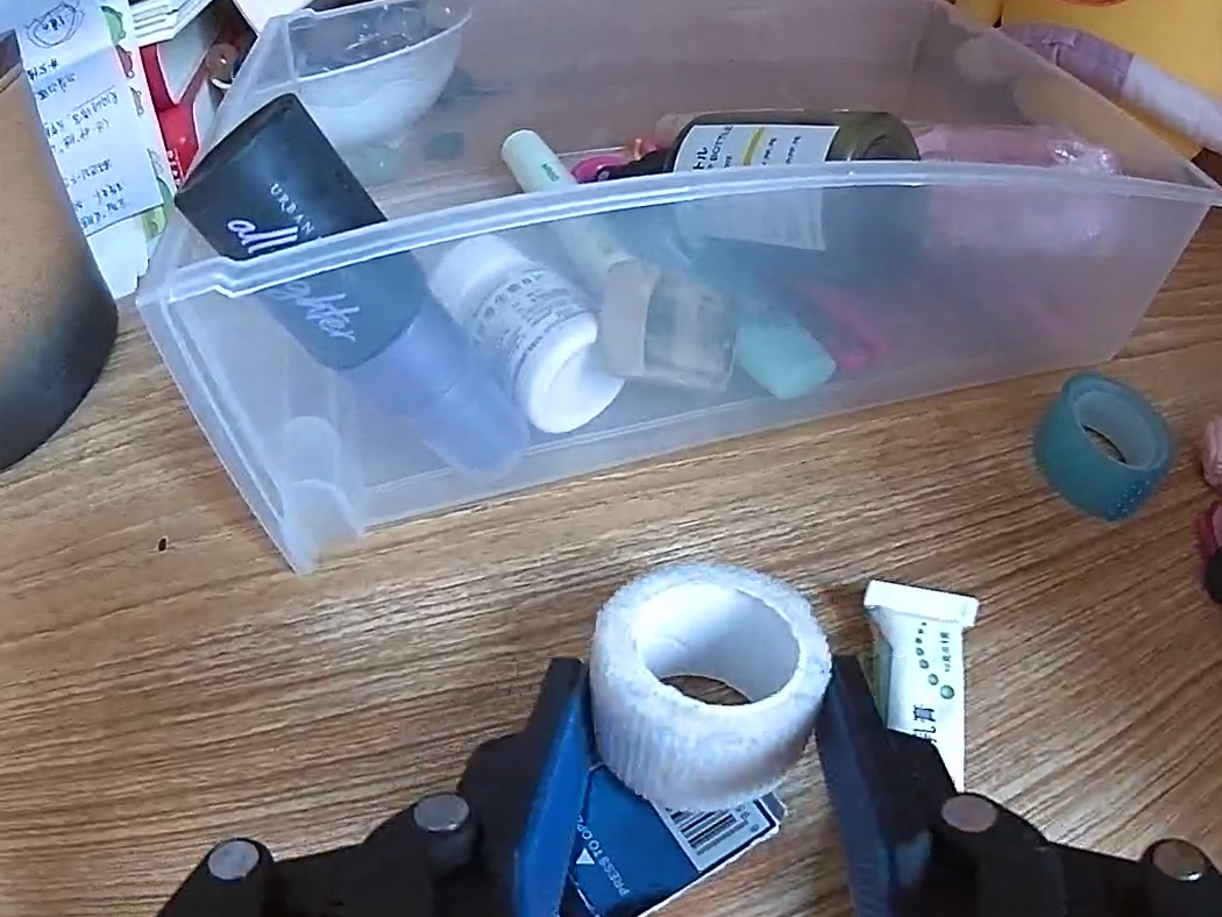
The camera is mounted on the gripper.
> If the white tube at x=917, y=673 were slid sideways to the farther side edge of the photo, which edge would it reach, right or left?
Left
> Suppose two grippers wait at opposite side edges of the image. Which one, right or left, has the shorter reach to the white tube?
Right
